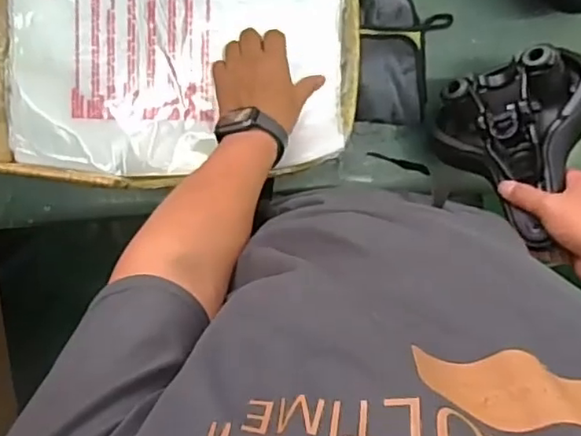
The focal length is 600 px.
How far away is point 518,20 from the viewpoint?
83.0 cm

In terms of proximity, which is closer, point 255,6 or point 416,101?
point 255,6

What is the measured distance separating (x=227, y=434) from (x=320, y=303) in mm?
98

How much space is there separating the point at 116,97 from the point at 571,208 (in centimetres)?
49.9

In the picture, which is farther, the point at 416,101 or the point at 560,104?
the point at 416,101

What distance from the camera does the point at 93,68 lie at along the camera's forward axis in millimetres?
691

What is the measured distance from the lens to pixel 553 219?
2.011ft

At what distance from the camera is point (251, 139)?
0.59m

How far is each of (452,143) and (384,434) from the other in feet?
1.85

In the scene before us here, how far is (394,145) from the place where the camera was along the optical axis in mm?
824

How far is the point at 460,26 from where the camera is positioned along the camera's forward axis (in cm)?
80.6

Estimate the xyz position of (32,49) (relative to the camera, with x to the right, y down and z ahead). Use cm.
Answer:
(-30.5, -20.0, 66.3)

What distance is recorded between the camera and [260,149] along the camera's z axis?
0.59 metres

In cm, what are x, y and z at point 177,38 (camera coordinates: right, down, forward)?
(-14.0, -21.7, 70.5)

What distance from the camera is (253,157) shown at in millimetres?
574

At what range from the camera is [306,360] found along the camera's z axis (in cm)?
27.0

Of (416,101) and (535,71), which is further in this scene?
(416,101)

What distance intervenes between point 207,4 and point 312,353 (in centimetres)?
54.2

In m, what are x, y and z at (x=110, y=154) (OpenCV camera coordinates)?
(-0.222, -0.078, 0.705)

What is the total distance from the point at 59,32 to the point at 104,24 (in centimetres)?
5.5

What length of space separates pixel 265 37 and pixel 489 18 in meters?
0.32
